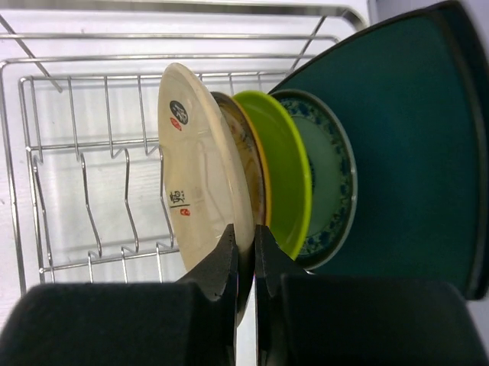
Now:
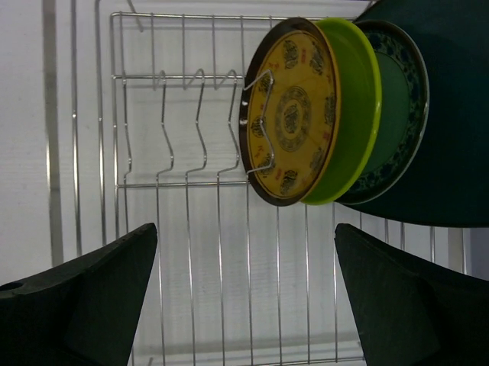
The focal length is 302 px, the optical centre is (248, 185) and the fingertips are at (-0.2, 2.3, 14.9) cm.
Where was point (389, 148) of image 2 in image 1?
[323, 215]
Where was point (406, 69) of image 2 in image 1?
[334, 141]
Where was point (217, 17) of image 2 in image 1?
[143, 76]
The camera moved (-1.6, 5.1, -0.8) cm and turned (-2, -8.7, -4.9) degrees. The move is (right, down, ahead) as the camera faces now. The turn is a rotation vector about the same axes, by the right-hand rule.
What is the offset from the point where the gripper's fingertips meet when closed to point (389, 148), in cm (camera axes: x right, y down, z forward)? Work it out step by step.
Same point in image 1: (323, 215)
Lens distortion: small
Corrected for the turn = (323, 215) rotated by (2, 8.7, 4.9) degrees = (371, 214)
Shift in y = 214 - 148 = 66 px
Pixels from centre = 214 - 185 = 29 px
Depth = (focal length * move down - pixels from centre * move ahead) / shift = (302 * 5.1 - 29 * (-0.8)) / 66 = (1540.2 - (-23.2)) / 66 = 1563.4 / 66 = 23.7 cm
Right of the camera = (x - centre x) * depth / focal length = (389 - 248) * 23.7 / 302 = 11.1 cm
Down from the camera = (y - centre y) * depth / focal length = (148 - 185) * 23.7 / 302 = -2.9 cm
From the fingertips = (right, down, depth) - fingertips = (11.1, -2.9, 23.7) - (-0.2, 2.3, 14.9) = (11.3, -5.2, 8.8) cm
Is that point where the fingertips would close? no
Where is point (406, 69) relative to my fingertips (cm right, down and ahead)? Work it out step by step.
Same point in image 1: (334, 141)
Lens distortion: small
Corrected for the turn = (334, 141) rotated by (2, 8.7, 4.9) degrees = (391, 137)
Shift in y = 137 - 69 = 68 px
Pixels from centre = 137 - 185 = -48 px
Depth = (focal length * move down - pixels from centre * move ahead) / shift = (302 * 5.1 - (-48) * (-0.8)) / 68 = (1540.2 - 38.4) / 68 = 1501.8 / 68 = 22.1 cm
Right of the camera ~ 11.8 cm
Down from the camera ~ -8.6 cm
From the fingertips = (right, down, depth) - fingertips = (11.8, -8.6, 22.1) - (-0.2, 2.3, 14.9) = (12.0, -10.9, 7.2) cm
Is that point where the fingertips would close? no
